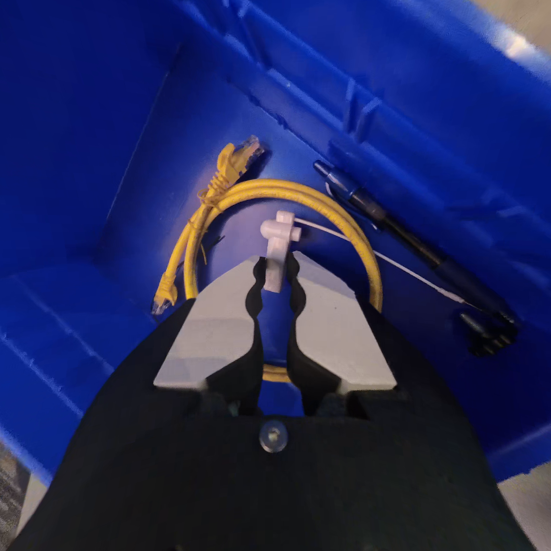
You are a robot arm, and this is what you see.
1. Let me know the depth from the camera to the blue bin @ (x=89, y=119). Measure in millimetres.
~136 mm
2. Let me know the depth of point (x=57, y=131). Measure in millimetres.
~129 mm
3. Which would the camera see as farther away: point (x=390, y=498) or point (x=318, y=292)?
Point (x=318, y=292)
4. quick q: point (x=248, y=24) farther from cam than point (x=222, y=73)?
Nope
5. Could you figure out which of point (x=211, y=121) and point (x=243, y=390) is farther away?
Point (x=211, y=121)
